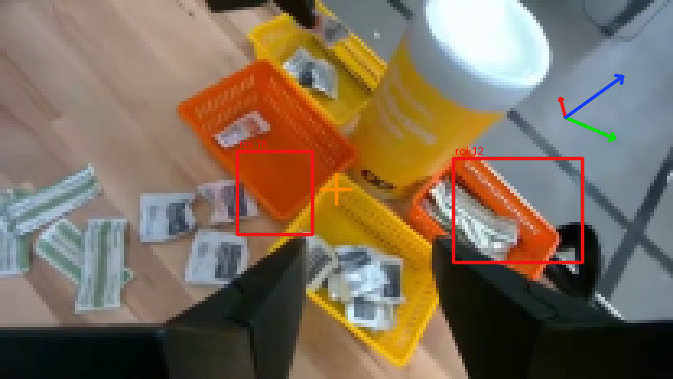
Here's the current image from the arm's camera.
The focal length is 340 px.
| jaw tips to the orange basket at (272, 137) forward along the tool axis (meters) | 0.30 |
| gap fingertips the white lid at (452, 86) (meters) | 0.17 |
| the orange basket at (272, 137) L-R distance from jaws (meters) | left by 0.09 |
